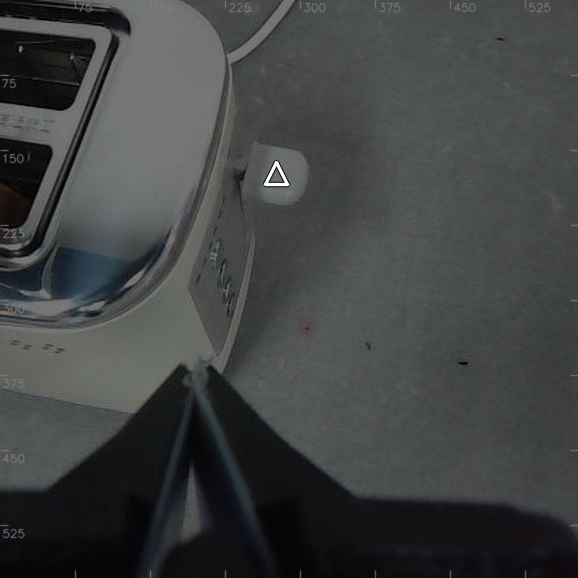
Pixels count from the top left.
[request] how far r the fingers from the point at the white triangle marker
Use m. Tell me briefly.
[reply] approx 0.155 metres
